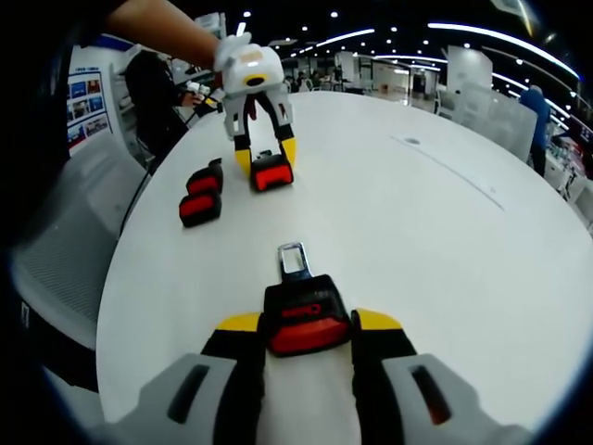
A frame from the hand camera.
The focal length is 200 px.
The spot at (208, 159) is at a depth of 37 centimetres.
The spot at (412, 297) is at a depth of 13 centimetres.
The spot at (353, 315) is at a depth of 10 centimetres.
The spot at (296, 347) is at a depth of 10 centimetres.
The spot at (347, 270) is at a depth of 15 centimetres.
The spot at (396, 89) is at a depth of 448 centimetres.
